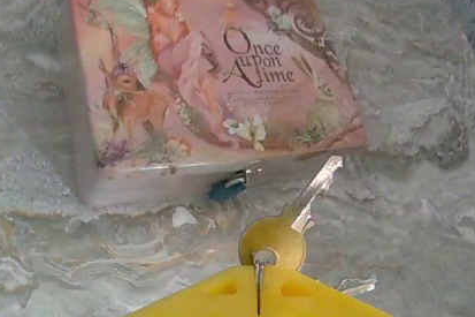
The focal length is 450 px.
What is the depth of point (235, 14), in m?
0.407
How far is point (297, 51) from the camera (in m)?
0.422
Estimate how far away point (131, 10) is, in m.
0.352
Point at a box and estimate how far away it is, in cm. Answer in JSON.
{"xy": [201, 76], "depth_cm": 35.7}
